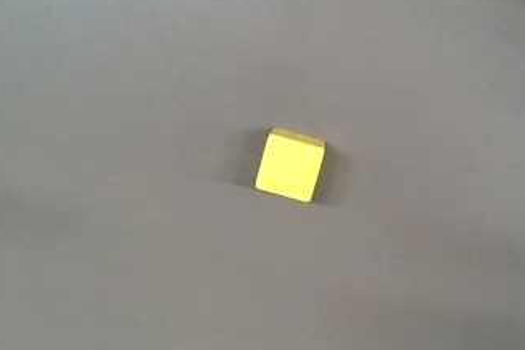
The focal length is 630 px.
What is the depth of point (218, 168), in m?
0.588
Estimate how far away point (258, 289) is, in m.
0.610
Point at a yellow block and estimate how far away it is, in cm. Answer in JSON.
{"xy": [292, 157], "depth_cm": 53.3}
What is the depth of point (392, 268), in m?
0.600
